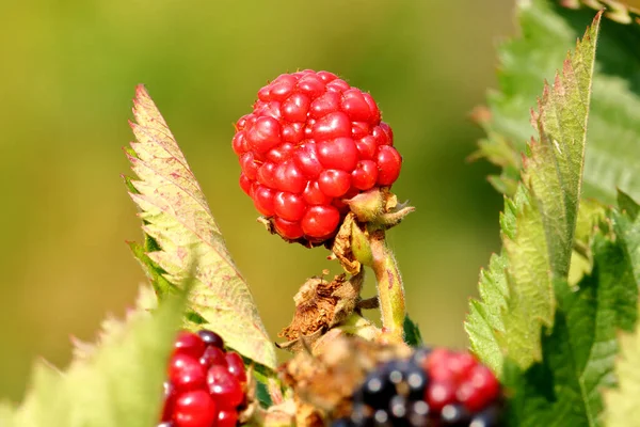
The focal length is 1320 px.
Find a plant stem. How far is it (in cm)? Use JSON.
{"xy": [388, 286], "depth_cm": 13.8}
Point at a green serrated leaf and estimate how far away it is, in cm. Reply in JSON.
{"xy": [537, 223], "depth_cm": 12.3}
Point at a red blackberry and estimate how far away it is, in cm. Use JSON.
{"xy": [312, 153], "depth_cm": 14.1}
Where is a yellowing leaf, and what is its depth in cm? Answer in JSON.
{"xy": [190, 235], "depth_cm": 13.9}
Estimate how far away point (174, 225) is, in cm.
13.9
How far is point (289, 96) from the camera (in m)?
0.14
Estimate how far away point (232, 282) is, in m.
0.14
